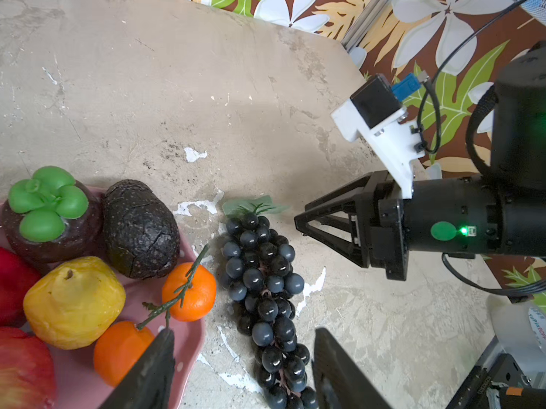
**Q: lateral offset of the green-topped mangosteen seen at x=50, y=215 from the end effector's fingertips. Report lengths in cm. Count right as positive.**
-12.4

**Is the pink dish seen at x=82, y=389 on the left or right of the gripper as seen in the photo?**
left

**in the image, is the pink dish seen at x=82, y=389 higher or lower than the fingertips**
lower

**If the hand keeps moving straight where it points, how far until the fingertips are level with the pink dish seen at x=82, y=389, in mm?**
37

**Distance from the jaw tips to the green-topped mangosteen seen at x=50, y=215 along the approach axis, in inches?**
3.0

